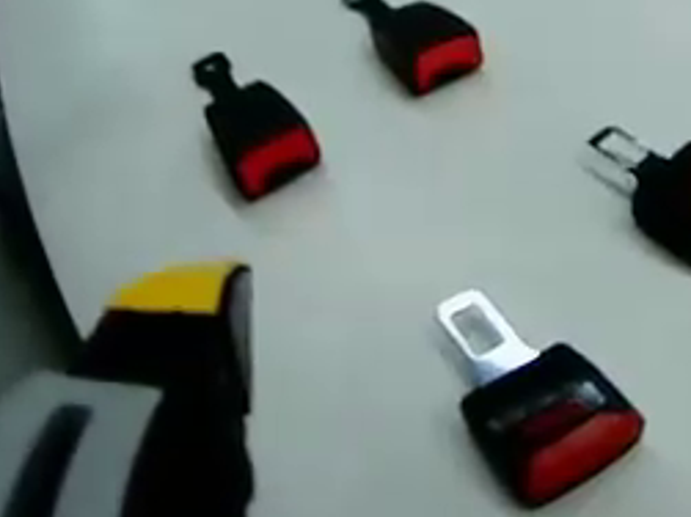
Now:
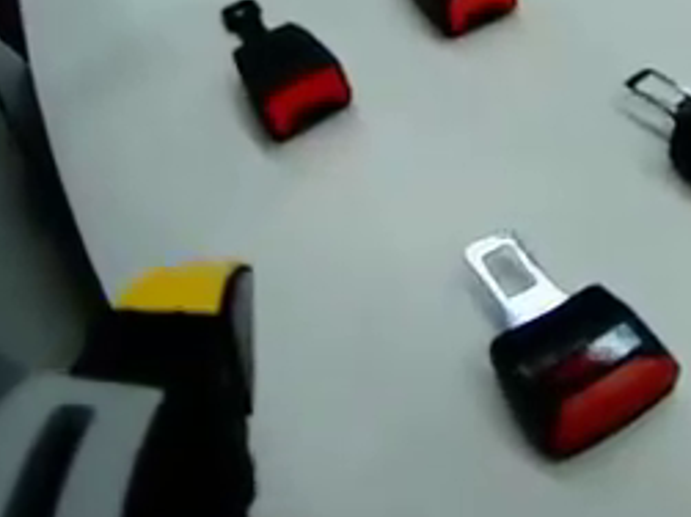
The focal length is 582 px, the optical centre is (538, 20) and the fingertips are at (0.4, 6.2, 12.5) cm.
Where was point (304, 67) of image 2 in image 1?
[274, 126]
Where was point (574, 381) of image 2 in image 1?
[543, 435]
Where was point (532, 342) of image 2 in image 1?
[502, 397]
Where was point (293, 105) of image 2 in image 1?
[264, 165]
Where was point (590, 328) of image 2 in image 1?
[557, 385]
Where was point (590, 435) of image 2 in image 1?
[560, 485]
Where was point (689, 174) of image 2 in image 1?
[652, 231]
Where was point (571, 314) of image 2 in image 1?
[539, 371]
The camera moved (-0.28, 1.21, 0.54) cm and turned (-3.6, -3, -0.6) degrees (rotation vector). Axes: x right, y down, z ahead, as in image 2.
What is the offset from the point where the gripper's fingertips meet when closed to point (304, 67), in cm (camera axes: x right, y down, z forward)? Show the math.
In image 1: (274, 126)
Lens distortion: too large to triangulate
Depth by eye ~ 27.2 cm
Right of the camera ~ -11.6 cm
Down from the camera ~ 2.3 cm
From the fingertips = (right, down, depth) - fingertips = (-11.6, 2.3, 27.2) - (0.4, 6.2, 12.5) = (-12.0, -3.9, 14.7) cm
Between the fingers? no
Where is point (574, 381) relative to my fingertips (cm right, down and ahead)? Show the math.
In image 1: (543, 435)
Lens distortion: too large to triangulate
Depth by eye ~ 14.8 cm
Right of the camera ~ 1.1 cm
Down from the camera ~ 10.7 cm
From the fingertips = (right, down, depth) - fingertips = (1.1, 10.7, 14.8) - (0.4, 6.2, 12.5) = (0.7, 4.5, 2.3) cm
Between the fingers? no
